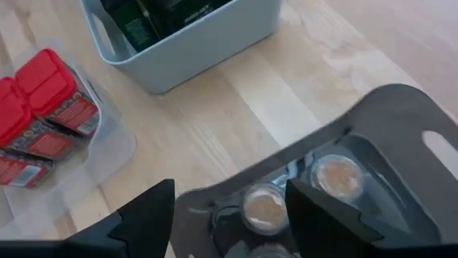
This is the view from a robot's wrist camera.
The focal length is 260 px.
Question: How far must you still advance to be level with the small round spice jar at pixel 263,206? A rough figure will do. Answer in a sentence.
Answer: The small round spice jar at pixel 263,206 is 80 millimeters ahead.

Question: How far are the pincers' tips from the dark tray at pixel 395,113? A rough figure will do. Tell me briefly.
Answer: Around 186 millimeters, I'd say.

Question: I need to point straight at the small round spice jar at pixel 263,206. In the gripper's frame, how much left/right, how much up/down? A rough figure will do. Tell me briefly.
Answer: Shift 35 millimeters to the right and 63 millimeters down.

